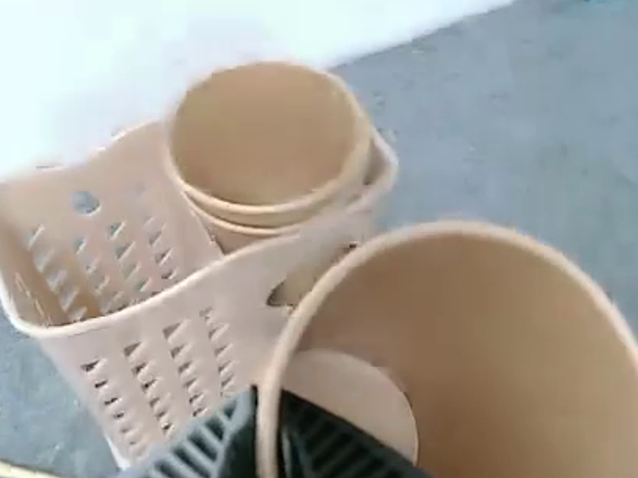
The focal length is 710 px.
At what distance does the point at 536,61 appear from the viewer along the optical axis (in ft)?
1.868

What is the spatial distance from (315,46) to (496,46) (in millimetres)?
144

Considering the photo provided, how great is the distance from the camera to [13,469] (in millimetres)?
396

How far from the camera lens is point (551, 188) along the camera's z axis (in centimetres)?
50.5

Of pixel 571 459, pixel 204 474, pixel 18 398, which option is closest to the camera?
pixel 204 474

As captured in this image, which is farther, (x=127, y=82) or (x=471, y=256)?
(x=127, y=82)

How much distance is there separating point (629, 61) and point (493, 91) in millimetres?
114

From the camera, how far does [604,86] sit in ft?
1.823

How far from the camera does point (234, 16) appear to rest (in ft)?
1.796

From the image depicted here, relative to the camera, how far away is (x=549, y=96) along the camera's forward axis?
0.551m

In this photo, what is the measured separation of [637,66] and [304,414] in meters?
0.539

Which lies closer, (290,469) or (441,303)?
(290,469)

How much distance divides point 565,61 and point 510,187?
0.131 metres

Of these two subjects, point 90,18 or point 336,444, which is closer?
point 336,444

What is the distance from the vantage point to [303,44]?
1.933ft

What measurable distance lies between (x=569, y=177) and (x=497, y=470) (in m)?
0.384

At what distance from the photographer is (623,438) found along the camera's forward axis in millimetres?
140

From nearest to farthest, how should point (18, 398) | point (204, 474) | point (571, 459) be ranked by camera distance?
point (204, 474), point (571, 459), point (18, 398)

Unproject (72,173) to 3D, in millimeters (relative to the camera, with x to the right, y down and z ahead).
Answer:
(-114, -30, 334)

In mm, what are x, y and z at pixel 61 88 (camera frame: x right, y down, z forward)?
(-182, -106, 517)

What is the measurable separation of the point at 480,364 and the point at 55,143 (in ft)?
1.492

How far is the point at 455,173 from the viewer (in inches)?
20.18

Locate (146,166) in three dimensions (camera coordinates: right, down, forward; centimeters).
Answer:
(-8.5, -3.5, 35.5)
